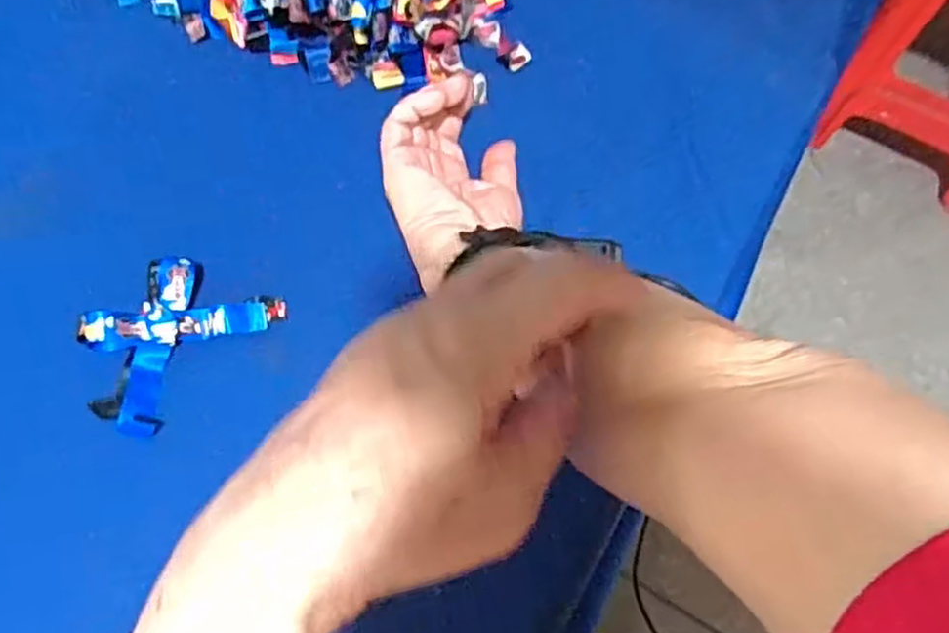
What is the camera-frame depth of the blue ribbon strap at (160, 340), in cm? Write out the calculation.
Edges: (119, 430), (271, 296)
Physical span parallel to the image plane ~ 13.1 cm
Apparent span = sqrt((271 - 119)**2 + (430 - 296)**2) = 203 px
Focal length ~ 740 px
Depth = focal length * physical span / apparent span = 740 * 13.1 / 203 = 47.8 cm
